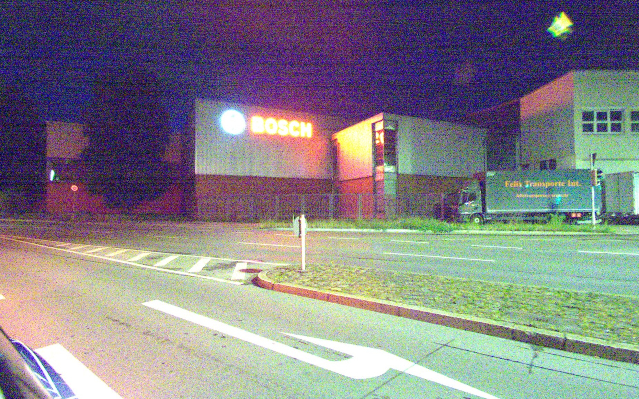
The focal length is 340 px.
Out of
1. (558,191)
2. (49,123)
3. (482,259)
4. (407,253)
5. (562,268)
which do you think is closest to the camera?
(562,268)

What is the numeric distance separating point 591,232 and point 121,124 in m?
40.7

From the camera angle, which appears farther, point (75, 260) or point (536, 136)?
point (536, 136)

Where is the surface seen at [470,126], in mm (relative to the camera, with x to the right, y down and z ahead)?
(15848, -7499, 36188)

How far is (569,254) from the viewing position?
9987mm

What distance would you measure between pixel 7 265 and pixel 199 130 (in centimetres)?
2618

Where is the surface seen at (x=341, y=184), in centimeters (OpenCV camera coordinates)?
(241, -161, 3760)

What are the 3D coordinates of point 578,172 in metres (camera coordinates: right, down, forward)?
(17.51, -1.81, 23.45)

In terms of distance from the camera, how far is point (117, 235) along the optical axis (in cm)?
1705

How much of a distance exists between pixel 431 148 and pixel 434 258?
1041 inches

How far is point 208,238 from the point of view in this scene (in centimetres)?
1537

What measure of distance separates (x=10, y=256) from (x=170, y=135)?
3970 centimetres

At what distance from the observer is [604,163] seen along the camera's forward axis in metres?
26.7

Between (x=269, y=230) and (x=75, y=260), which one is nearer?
(x=75, y=260)

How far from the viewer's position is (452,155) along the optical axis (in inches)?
1372

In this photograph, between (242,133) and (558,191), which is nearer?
(558,191)

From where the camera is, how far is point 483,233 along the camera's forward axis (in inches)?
709

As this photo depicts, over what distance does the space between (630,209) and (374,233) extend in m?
19.4

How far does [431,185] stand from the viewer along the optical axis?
110 feet

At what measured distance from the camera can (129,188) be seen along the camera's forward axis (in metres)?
36.9

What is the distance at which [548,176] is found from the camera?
2353 centimetres

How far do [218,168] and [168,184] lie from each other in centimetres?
1677

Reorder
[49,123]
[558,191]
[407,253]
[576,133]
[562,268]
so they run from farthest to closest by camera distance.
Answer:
[49,123] → [576,133] → [558,191] → [407,253] → [562,268]
